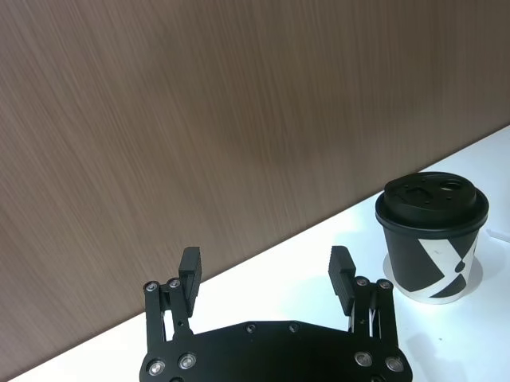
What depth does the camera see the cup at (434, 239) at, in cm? Roughly 24.9 cm.
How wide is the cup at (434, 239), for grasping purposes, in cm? The cup at (434, 239): about 8.3 cm.
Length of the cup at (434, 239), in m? 0.122 m.
